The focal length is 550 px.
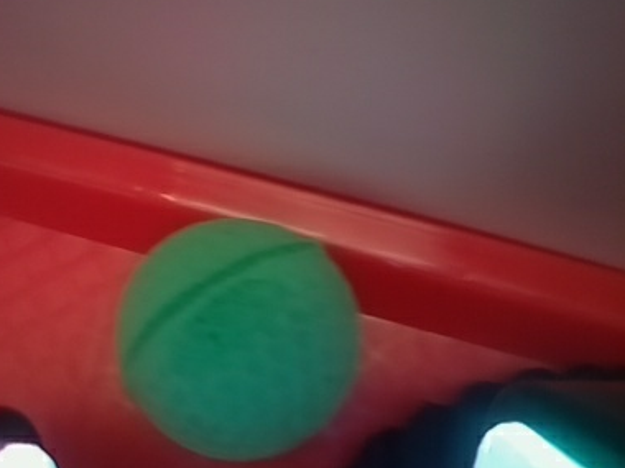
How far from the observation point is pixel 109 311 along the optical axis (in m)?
0.110

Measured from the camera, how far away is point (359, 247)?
0.343 feet

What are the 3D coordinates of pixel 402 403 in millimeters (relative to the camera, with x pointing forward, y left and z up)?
(112, -18, -34)

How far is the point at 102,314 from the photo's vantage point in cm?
10.9

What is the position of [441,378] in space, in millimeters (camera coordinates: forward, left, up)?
(114, -27, -30)

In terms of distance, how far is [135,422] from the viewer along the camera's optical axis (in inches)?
4.12

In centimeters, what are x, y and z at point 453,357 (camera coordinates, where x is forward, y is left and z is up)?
(11.5, -2.9, -2.5)

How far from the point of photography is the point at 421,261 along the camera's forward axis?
106 mm

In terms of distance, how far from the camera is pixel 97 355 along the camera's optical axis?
10.7cm

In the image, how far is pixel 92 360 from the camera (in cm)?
10.7

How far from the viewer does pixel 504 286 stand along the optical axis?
0.106 meters

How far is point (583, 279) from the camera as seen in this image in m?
0.108
